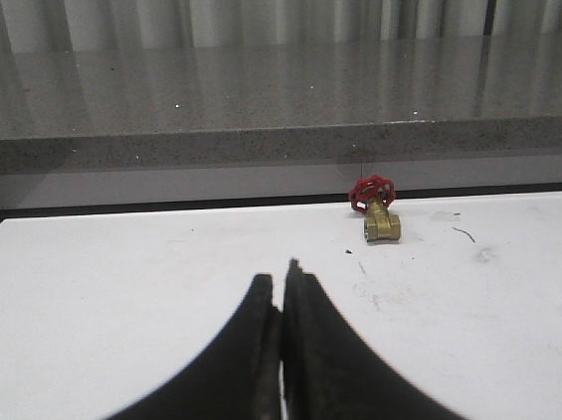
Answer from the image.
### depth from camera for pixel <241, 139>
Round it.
21 inches

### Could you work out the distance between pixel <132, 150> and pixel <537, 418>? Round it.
18 inches

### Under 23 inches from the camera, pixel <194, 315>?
yes

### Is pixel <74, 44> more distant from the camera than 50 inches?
no

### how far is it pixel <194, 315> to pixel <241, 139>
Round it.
9 inches

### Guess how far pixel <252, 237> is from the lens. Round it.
20 inches

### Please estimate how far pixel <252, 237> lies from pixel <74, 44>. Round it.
31 inches

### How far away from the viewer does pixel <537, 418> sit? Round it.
12 inches

